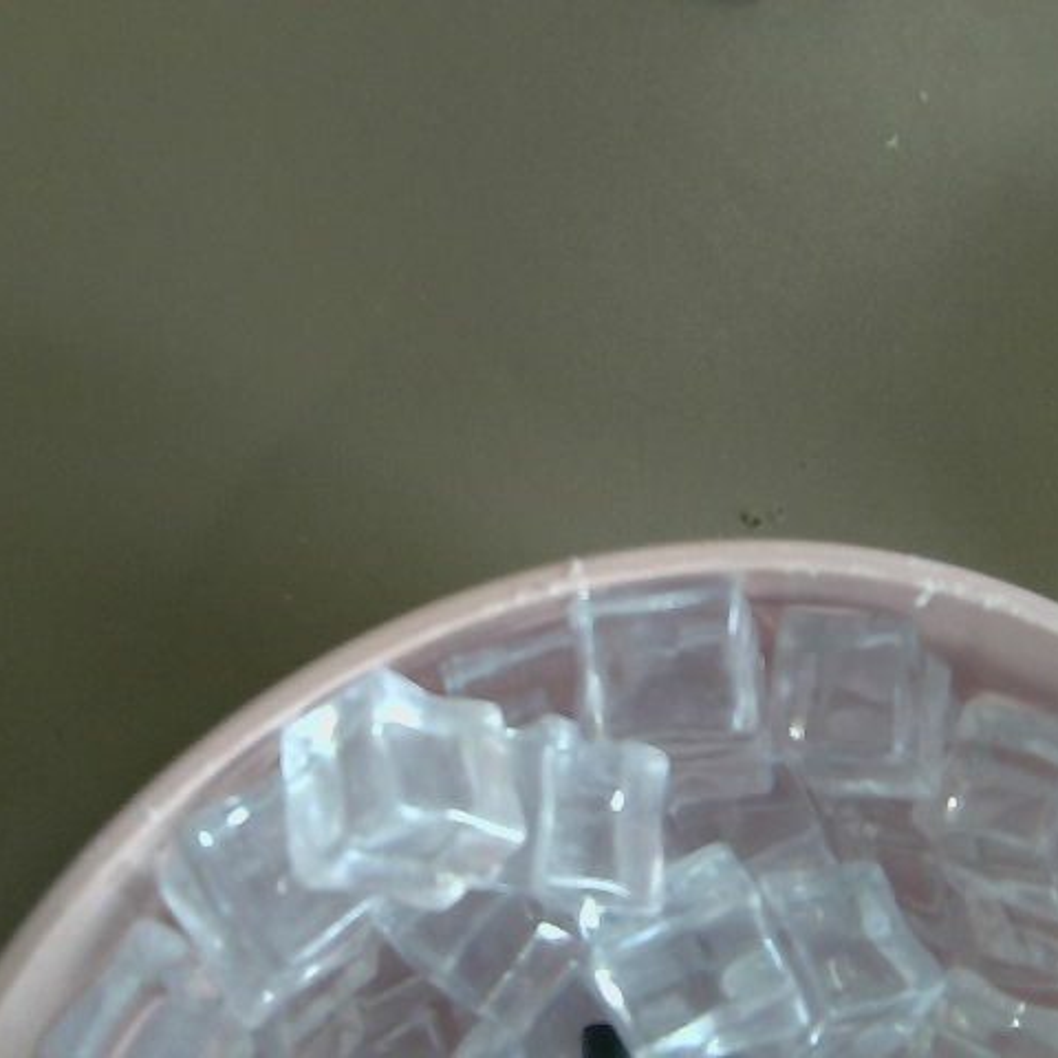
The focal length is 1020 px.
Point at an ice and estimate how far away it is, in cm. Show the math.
Location: (402, 799)
Endpoints: (287, 799), (511, 780)
Apparent size = √((511 − 287)² + (799 − 780)²) = 225 px
Actual size ≈ 2.9 cm
Depth = focal length × actual size ÷ apparent size = 1020 × 2.9 ÷ 225 = 13.1 cm
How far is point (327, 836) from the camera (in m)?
0.14
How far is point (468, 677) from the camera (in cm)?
13.3
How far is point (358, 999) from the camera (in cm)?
15.9
